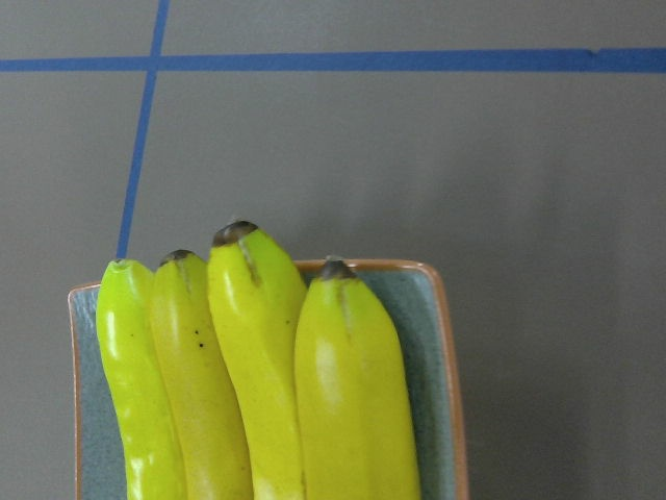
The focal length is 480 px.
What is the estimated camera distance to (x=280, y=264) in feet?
0.58

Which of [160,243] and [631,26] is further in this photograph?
[160,243]

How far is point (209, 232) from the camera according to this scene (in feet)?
0.99

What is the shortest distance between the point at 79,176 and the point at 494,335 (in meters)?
0.32

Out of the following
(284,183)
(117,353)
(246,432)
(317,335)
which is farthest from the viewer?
(284,183)

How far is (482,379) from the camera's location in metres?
0.22

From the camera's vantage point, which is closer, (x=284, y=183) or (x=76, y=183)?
(x=284, y=183)

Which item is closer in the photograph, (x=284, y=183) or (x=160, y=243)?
(x=284, y=183)

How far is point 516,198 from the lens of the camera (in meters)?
0.22

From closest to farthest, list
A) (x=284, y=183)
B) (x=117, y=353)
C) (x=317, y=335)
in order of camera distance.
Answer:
(x=317, y=335), (x=117, y=353), (x=284, y=183)

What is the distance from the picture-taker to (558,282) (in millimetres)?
208

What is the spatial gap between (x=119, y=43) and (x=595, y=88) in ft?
1.03

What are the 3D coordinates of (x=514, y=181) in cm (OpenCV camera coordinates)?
(8.2, -3.2, 21.8)

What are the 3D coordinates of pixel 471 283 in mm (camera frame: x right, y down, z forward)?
(65, 15, 225)

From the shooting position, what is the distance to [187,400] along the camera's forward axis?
0.627 feet

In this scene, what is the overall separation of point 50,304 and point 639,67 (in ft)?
1.33

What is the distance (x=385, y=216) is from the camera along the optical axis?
247 millimetres

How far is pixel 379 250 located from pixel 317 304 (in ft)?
0.30

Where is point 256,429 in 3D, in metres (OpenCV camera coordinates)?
(-0.028, 0.065, 0.176)

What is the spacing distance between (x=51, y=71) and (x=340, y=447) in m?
0.39

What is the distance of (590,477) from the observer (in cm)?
20.0

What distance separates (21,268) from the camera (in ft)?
1.29

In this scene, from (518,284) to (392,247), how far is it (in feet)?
0.20
